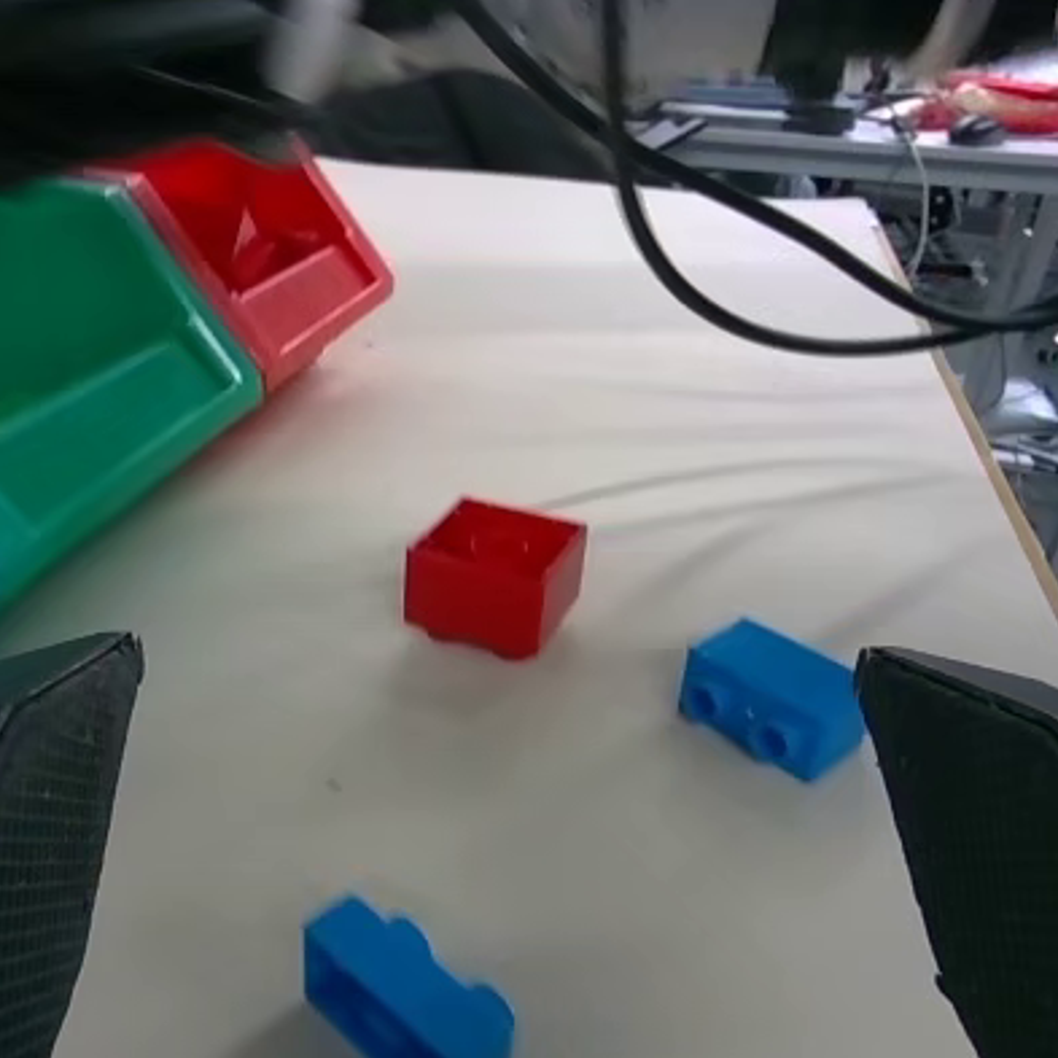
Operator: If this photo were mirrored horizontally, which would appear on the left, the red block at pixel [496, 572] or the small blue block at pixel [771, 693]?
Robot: The small blue block.
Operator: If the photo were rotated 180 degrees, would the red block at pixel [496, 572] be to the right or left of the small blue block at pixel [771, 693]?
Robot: Right.
